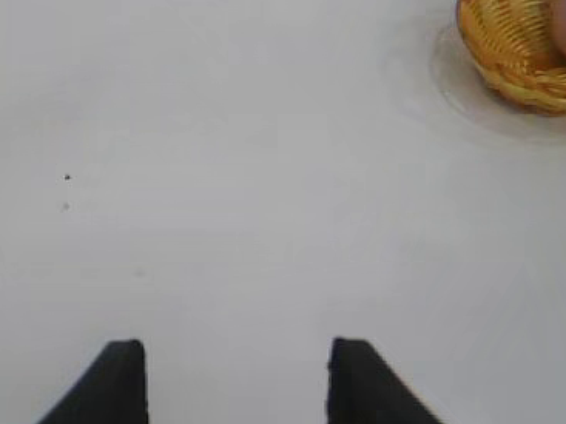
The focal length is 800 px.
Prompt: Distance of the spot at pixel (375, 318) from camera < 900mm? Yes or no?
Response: yes

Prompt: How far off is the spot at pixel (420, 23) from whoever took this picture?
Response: 497mm

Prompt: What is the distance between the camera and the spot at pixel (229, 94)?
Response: 455mm

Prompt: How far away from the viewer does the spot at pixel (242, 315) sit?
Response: 374mm

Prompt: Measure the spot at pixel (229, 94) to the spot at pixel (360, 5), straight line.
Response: 112mm

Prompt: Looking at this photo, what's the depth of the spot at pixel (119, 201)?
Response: 408mm

